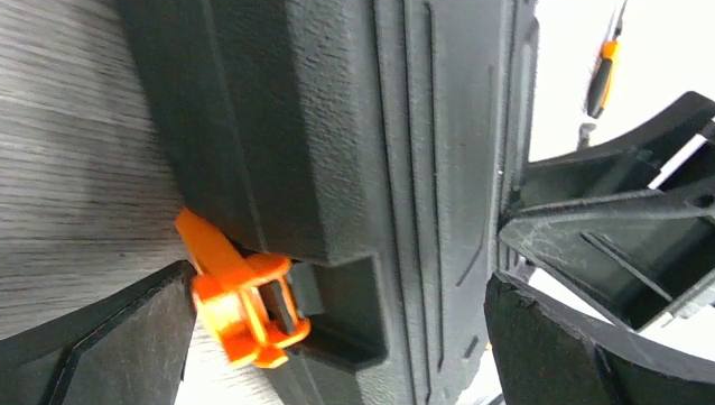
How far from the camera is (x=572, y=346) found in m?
0.09

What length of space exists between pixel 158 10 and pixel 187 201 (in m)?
0.05

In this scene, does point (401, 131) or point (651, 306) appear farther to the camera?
point (651, 306)

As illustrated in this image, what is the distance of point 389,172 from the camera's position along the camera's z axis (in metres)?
0.12

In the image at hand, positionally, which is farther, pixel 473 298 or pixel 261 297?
pixel 473 298

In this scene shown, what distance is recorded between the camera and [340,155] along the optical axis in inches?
4.28

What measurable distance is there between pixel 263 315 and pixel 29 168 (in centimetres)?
6.9

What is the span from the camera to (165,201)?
14.8 centimetres

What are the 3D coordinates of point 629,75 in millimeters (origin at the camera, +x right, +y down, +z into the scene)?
(437, -203, 788)

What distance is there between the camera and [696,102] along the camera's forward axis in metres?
0.25

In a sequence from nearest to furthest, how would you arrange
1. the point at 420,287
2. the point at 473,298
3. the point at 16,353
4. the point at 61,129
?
the point at 16,353
the point at 61,129
the point at 420,287
the point at 473,298

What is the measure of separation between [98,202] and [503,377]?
0.12 metres

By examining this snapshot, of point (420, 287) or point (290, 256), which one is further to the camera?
point (420, 287)

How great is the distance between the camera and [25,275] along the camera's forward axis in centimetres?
11.9

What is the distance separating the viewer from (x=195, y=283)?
0.12m

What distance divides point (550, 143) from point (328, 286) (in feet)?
1.48

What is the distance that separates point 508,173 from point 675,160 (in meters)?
0.11

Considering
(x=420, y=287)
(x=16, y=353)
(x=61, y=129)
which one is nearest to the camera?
(x=16, y=353)

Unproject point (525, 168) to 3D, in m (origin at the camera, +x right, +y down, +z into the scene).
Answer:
(0.080, -0.016, 0.234)

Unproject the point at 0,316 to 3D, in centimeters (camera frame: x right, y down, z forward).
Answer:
(-8.9, 2.8, 11.6)

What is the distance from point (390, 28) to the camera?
0.11 metres

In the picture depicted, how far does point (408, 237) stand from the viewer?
0.14 m

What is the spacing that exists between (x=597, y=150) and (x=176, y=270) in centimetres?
22.2
